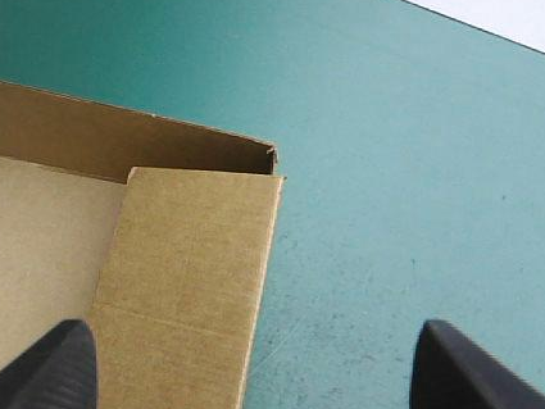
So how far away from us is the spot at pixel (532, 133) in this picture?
0.509 m

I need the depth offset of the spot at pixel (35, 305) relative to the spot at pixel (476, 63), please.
-0.119 m

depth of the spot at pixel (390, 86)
0.512 m

